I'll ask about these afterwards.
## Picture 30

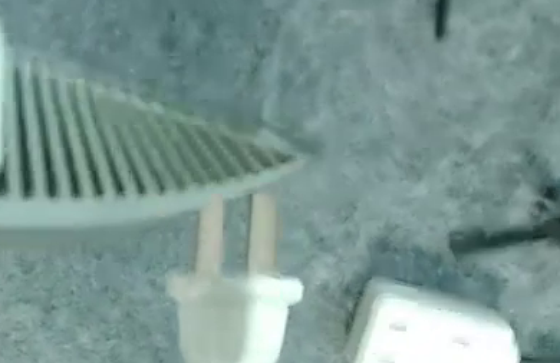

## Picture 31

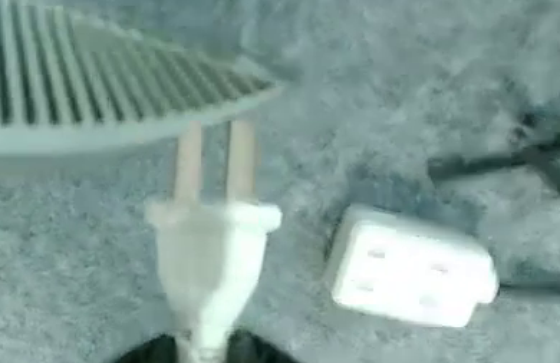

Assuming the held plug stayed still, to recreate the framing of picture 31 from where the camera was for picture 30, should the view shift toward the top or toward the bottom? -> toward the bottom
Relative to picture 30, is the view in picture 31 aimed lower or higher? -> lower
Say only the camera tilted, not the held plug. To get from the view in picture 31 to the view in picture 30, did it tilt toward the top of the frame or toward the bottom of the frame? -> toward the top of the frame
